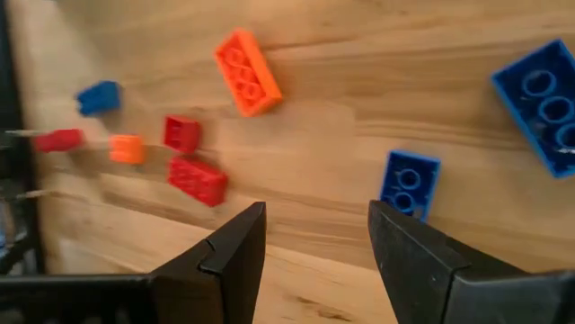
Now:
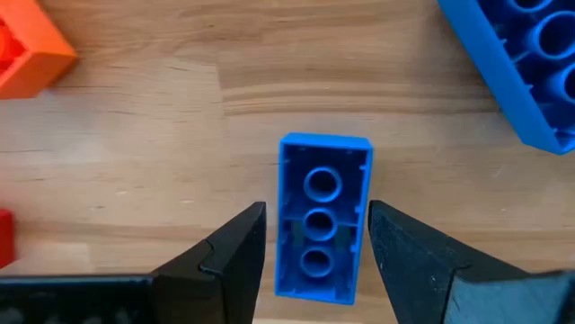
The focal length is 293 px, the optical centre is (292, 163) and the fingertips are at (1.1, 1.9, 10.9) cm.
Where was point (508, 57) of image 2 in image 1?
[522, 119]
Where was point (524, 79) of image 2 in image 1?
[532, 133]
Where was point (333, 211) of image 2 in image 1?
[412, 196]
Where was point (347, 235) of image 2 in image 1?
[417, 209]
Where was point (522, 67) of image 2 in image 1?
[535, 125]
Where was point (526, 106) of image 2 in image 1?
[536, 148]
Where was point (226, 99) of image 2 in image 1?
[357, 126]
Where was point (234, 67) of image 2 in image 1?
[364, 109]
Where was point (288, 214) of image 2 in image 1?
[386, 194]
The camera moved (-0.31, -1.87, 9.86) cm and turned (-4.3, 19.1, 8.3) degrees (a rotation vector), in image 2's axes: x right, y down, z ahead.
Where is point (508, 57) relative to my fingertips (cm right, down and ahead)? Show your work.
Match in image 1: (522, 119)
Lens distortion: small
Without the rotation = (522, 119) rotated by (4.3, -19.1, -8.3) degrees = (387, 84)
Parallax in x = 387 - 508 = -121 px
Pixels from centre = 387 - 292 = 95 px
Depth = (focal length * move right - pixels from centre * move ahead) / parallax = (293 * (-0.31) - 95 * 9.86) / (-121) = (-90.83 - 936.7) / (-121) = -1027.53 / (-121) = 8.5 cm
Right of the camera = (x - centre x) * depth / focal length = (508 - 292) * 8.5 / 293 = 6.3 cm
Down from the camera = (y - centre y) * depth / focal length = (57 - 163) * 8.5 / 293 = -3.1 cm
Offset = (right, down, depth) - fingertips = (6.3, -3.1, 8.5) - (1.1, 1.9, 10.9) = (5.2, -5.0, -2.4) cm
Between the fingers? no
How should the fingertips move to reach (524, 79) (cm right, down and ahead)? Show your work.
Match in image 1: (532, 133)
Lens distortion: small
Without the rotation = (532, 133) rotated by (4.3, -19.1, -8.3) degrees = (395, 95)
Parallax in x = 395 - 524 = -129 px
Pixels from centre = 395 - 292 = 103 px
Depth = (focal length * move right - pixels from centre * move ahead) / parallax = (293 * (-0.31) - 103 * 9.86) / (-129) = (-90.83 - 1015.58) / (-129) = -1106.41 / (-129) = 8.6 cm
Right of the camera = (x - centre x) * depth / focal length = (524 - 292) * 8.6 / 293 = 6.8 cm
Down from the camera = (y - centre y) * depth / focal length = (79 - 163) * 8.6 / 293 = -2.5 cm
Offset = (right, down, depth) - fingertips = (6.8, -2.5, 8.6) - (1.1, 1.9, 10.9) = (5.7, -4.4, -2.3) cm
Between the fingers? no
